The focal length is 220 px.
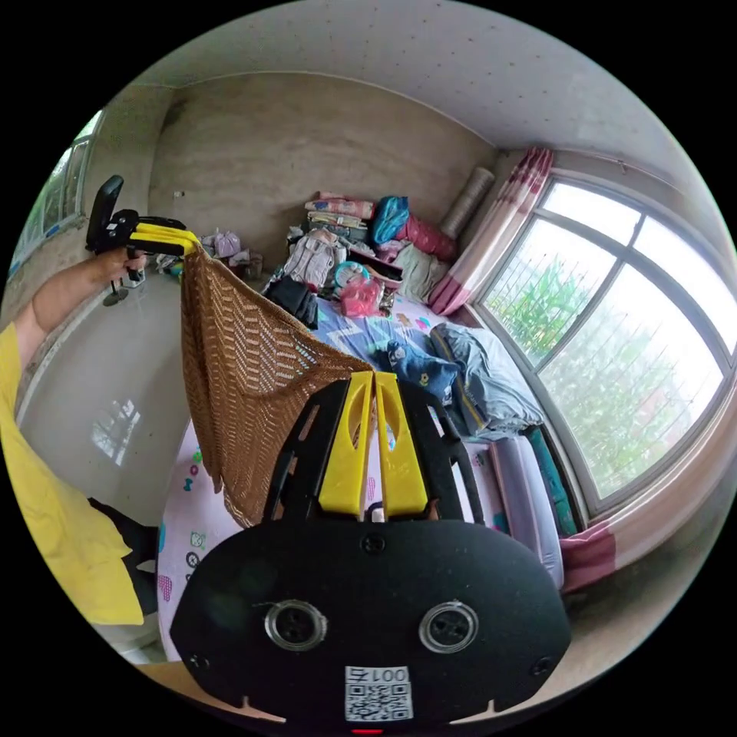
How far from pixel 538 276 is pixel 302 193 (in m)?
2.952

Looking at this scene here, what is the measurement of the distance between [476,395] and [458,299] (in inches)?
60.02

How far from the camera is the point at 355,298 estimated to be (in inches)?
62.86

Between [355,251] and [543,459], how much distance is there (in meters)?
2.249

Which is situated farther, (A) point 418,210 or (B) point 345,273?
(A) point 418,210

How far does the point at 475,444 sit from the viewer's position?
1.306 meters

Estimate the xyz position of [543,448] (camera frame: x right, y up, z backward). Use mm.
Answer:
(1236, -525, -1201)

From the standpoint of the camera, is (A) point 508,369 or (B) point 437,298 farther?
(B) point 437,298

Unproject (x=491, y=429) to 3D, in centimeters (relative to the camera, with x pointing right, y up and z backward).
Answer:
(80.1, -35.9, -127.5)

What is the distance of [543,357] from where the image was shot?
1.588 m

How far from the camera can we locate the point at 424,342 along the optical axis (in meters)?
1.787

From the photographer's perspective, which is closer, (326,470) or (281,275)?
(326,470)

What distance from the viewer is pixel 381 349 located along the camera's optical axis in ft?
4.690

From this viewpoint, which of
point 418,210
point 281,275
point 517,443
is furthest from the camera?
point 418,210

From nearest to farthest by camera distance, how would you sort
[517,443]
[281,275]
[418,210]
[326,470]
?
[326,470]
[517,443]
[281,275]
[418,210]

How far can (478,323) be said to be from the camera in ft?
7.135

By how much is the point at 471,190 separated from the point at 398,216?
1231 mm

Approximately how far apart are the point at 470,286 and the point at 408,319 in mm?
961

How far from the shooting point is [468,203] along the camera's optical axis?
217.4cm

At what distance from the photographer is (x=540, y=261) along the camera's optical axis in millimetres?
1677

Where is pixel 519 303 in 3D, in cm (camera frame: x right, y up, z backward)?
(162.1, 77.8, -195.6)

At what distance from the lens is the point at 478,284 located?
2240 mm

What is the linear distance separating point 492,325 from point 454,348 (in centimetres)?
99.8
